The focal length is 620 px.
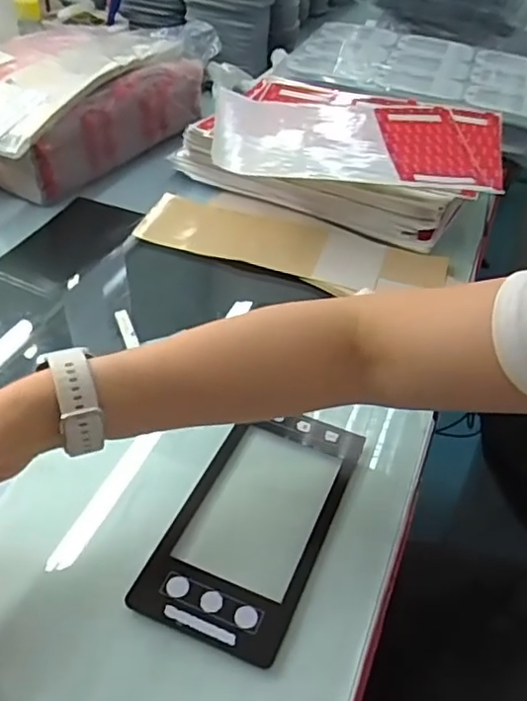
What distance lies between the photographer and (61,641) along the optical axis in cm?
36.6

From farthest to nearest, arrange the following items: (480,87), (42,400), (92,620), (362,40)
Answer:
1. (362,40)
2. (480,87)
3. (92,620)
4. (42,400)

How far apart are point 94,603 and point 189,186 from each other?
0.542 meters

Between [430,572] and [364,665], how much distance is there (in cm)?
27.4

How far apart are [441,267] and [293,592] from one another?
435mm

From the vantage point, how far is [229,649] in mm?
369

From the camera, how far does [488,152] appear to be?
0.779 metres

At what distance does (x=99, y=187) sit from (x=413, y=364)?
0.523m

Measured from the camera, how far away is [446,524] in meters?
1.145

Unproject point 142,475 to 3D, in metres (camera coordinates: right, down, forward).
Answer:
(-0.088, 0.092, 0.457)

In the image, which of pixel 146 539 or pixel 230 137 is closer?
pixel 146 539

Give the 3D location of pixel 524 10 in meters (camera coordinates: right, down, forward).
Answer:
(0.540, -0.702, 1.294)

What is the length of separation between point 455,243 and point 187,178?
35.3 cm

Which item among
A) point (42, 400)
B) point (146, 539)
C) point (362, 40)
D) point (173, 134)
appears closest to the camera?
point (42, 400)

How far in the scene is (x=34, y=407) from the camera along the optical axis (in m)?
0.341

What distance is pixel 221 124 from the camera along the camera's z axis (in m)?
0.725

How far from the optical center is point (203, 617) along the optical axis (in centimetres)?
38.1

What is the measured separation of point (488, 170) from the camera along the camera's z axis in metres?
0.741

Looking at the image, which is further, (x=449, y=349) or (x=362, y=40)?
(x=362, y=40)

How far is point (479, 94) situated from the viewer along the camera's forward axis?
0.997m

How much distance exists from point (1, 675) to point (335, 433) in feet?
0.921

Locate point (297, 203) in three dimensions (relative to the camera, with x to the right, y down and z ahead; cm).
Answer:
(4.0, -17.4, 74.4)

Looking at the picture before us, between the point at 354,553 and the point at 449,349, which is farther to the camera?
the point at 354,553
